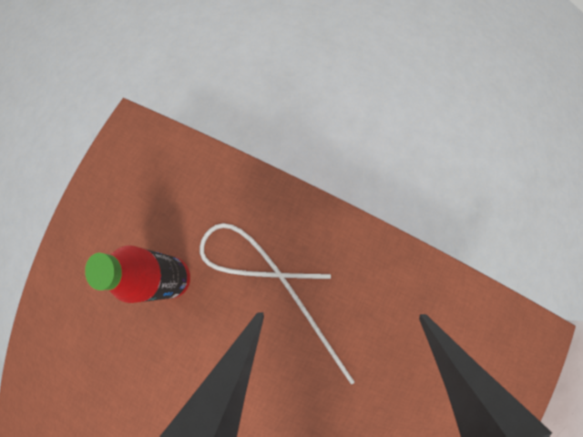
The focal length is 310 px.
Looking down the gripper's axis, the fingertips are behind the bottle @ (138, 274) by 66 millimetres.
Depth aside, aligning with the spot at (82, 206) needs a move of 369 millimetres left and 18 millimetres up.
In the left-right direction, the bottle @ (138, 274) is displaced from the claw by 171 millimetres left.
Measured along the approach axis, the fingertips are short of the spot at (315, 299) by 198 millimetres.
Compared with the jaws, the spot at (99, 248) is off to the left.
